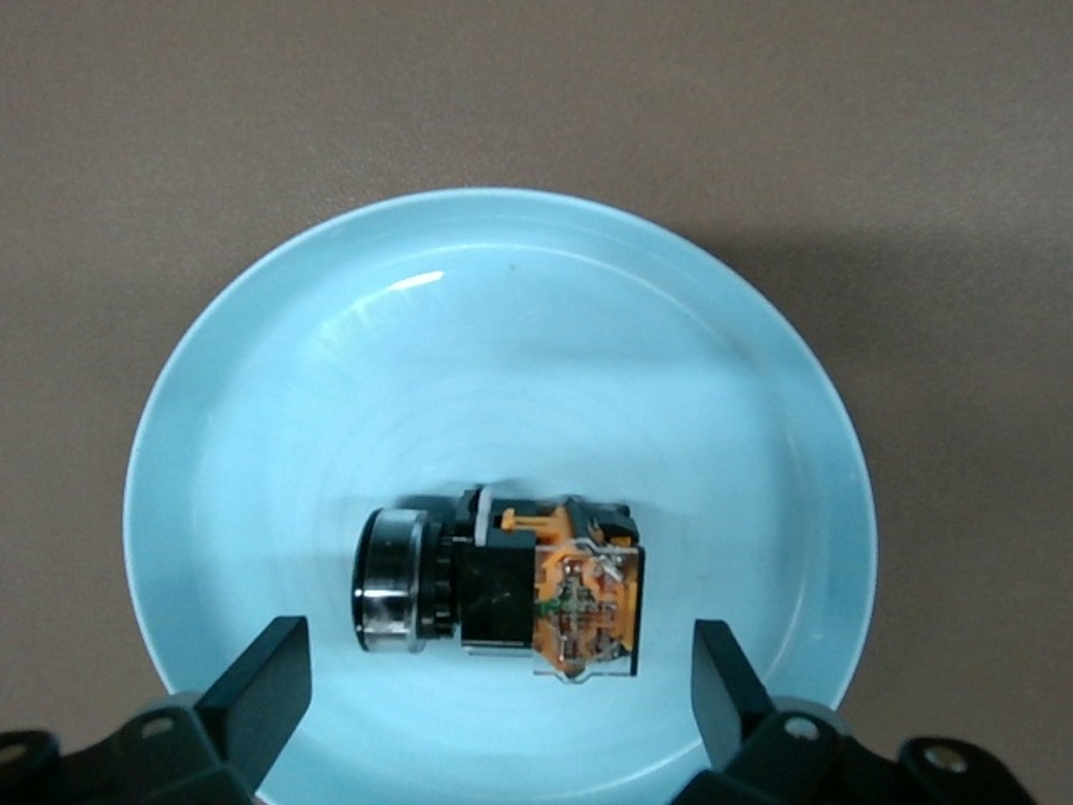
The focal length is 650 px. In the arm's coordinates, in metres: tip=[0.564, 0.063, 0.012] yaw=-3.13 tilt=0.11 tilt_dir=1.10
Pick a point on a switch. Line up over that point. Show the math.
Switch: at (503, 592)
Spot straight below the gripper: (501, 655)
Error right in the image ≈ 0.002 m
Error up in the image ≈ 0.022 m
Image right, in the arm's axes = (cos(yaw), sin(yaw)) = (cos(-3.13), sin(-3.13)) = (-1.000, -0.012)
Image up, in the arm's axes = (-sin(yaw), cos(yaw)) = (0.012, -1.000)
Move = error right · image right + error up · image up = 0.002 · (-1.000, -0.012) + 0.022 · (0.012, -1.000) = (-0.002, -0.022) m
Target = tip + move = (0.564, 0.063) + (-0.002, -0.022) = (0.562, 0.041) m
Length of the move = √((-0.002)² + (-0.022)²) = 0.022 m
Lined up already (within 0.02 m)? 0.022 ≥ 0.02, so no
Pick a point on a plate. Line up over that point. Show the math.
Plate: at (503, 321)
Spot straight below the gripper: (501, 655)
Error right in the image ≈ 0.002 m
Error up in the image ≈ 0.083 m
Image right, in the arm's axes = (cos(yaw), sin(yaw)) = (cos(-3.13), sin(-3.13)) = (-1.000, -0.012)
Image up, in the arm's axes = (-sin(yaw), cos(yaw)) = (0.012, -1.000)
Move = error right · image right + error up · image up = 0.002 · (-1.000, -0.012) + 0.083 · (0.012, -1.000) = (-0.001, -0.083) m
Target = tip + move = (0.564, 0.063) + (-0.001, -0.083) = (0.563, -0.020) m
Length of the move = √((-0.001)² + (-0.083)²) = 0.083 m
Lined up already (within 0.02 m)? 0.083 ≥ 0.02, so no
